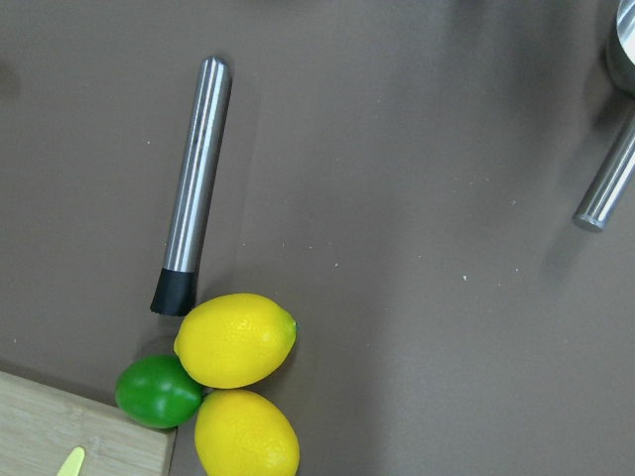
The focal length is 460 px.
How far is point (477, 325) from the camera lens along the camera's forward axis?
0.342 meters

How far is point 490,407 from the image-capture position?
0.341 meters

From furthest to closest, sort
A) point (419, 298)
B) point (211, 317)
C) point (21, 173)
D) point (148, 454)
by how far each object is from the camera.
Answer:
point (21, 173)
point (148, 454)
point (419, 298)
point (211, 317)

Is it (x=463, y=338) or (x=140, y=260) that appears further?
(x=140, y=260)

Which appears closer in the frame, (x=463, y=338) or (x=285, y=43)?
(x=463, y=338)

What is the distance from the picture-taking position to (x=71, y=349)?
1.322ft

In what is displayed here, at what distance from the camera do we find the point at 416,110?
13.75 inches

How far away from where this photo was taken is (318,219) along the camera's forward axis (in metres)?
0.363

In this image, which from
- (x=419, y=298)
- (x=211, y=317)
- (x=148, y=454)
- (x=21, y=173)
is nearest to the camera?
(x=211, y=317)

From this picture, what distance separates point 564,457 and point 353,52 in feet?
1.119

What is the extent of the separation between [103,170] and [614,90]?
405 mm

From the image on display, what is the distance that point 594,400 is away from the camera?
1.076 ft

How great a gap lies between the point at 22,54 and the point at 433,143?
371mm

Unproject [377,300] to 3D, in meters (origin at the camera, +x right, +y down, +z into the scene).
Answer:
(0.046, 0.050, 0.355)

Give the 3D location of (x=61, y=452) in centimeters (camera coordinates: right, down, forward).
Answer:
(-21.9, 18.4, 38.8)

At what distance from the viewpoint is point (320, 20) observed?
0.362 meters

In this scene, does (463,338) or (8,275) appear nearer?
(463,338)

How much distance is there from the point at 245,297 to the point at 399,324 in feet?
0.390

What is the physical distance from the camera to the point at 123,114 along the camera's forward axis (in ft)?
1.289

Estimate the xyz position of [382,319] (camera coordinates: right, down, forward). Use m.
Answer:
(0.049, 0.064, 0.355)

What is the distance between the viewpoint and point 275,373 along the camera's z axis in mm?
370

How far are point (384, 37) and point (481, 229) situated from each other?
0.541 ft

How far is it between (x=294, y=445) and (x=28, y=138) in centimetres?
35.0
